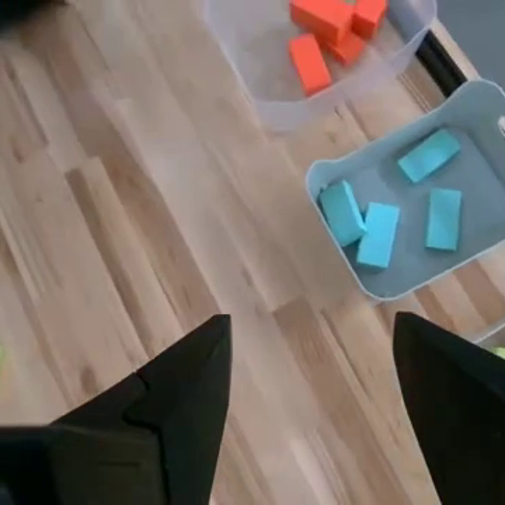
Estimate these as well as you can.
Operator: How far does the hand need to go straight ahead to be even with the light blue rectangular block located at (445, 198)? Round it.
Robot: Roughly 35 centimetres.
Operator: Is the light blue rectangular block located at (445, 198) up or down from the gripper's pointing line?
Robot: Down.
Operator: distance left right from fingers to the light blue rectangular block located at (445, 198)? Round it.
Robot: Right 16 centimetres.
